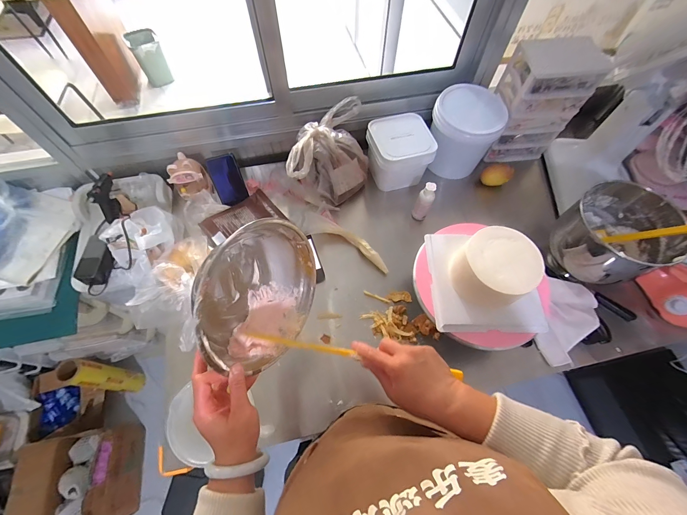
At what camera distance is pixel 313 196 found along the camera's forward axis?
0.859m

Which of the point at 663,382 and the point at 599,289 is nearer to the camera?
the point at 599,289

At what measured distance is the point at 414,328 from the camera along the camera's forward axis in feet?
2.394

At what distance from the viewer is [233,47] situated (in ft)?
7.558

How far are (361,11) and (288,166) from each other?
1.969m

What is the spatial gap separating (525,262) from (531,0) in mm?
683

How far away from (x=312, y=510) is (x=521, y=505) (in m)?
0.182

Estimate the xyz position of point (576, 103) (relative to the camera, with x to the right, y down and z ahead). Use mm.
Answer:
(620, -409, 798)

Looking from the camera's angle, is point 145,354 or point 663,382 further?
point 145,354

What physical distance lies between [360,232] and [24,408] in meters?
1.437

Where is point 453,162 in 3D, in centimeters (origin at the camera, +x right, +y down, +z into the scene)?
(33.6, -28.9, 91.4)

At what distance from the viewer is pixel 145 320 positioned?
657 mm

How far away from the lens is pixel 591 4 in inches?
32.26

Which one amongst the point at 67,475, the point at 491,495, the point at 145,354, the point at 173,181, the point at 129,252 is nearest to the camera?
the point at 491,495

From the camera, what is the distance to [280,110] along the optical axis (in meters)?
0.818

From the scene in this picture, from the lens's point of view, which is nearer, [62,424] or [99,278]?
[99,278]

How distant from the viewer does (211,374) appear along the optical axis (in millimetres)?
382

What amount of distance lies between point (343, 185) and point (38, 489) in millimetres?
1395

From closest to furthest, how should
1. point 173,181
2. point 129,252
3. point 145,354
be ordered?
1. point 129,252
2. point 173,181
3. point 145,354

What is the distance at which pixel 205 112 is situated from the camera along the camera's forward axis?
93.0cm

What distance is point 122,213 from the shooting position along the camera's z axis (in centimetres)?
80.8

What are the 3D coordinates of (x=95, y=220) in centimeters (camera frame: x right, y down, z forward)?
(-70.7, -10.5, 85.5)

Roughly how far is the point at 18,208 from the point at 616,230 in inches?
62.93
